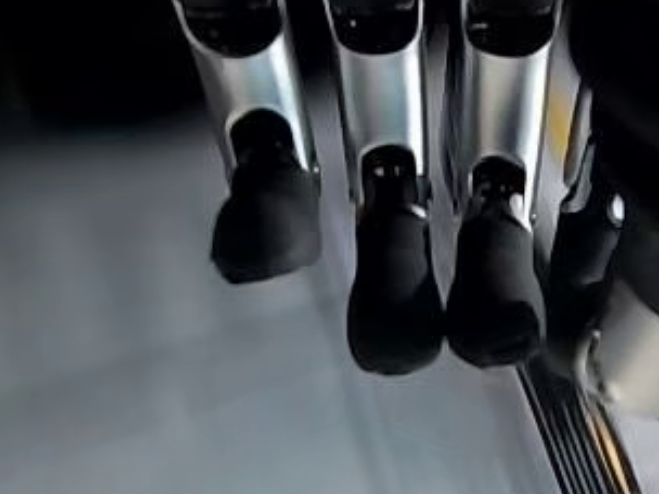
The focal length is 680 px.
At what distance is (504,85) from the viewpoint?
122mm

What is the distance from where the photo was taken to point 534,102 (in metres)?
0.125

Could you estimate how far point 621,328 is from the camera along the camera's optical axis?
0.095 metres

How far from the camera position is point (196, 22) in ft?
0.407

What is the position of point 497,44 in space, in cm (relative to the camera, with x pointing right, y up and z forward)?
(2.9, 3.5, 11.7)

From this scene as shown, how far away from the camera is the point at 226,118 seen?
13.4cm

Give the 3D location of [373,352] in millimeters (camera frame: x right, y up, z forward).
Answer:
(8, -20, 127)

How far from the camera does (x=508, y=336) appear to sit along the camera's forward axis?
0.120 metres

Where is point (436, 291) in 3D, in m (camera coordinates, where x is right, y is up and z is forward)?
(0.022, -0.009, 0.135)

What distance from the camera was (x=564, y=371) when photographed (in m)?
0.125

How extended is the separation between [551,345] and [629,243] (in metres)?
0.048

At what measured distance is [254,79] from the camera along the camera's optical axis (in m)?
0.129

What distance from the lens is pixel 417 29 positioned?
0.415 ft
